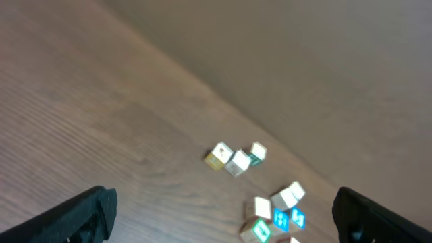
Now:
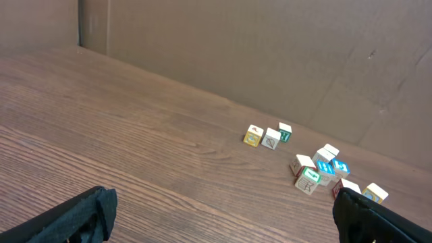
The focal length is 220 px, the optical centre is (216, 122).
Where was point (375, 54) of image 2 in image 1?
[391, 100]
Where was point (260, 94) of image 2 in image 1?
[248, 95]
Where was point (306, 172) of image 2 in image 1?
[257, 227]
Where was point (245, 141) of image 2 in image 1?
[206, 161]
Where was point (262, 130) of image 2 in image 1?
[230, 153]
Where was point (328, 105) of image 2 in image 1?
[315, 132]
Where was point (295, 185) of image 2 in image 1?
[241, 235]
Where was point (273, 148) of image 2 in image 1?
[235, 175]
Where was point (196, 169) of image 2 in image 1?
[128, 201]
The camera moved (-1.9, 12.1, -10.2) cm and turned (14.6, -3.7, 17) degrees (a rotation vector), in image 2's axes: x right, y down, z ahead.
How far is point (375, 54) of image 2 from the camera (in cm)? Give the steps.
Match in image 1: (391, 100)
Lens distortion: small
Corrected for the turn = (391, 100) rotated by (-14.6, 3.7, -17) degrees = (404, 102)
Disparity in y = 102 - 54 = 48 px
Pixels from centre = 102 - 122 = -20 px
Depth = (focal length * move down - pixels from centre * move ahead) / disparity = (220 * 12.1 - (-20) * (-10.2)) / 48 = (2662 - 204) / 48 = 2458 / 48 = 51.2 cm
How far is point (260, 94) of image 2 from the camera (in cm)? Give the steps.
Match in image 1: (248, 95)
Lens distortion: small
Corrected for the turn = (248, 95) rotated by (-14.6, 3.7, -17) degrees = (261, 140)
Disparity in y = 140 - 94 = 46 px
Pixels from centre = 140 - 122 = 18 px
Depth = (focal length * move down - pixels from centre * move ahead) / disparity = (220 * 12.1 - 18 * (-10.2)) / 46 = (2662 - (-183.6)) / 46 = 2845.6 / 46 = 61.9 cm
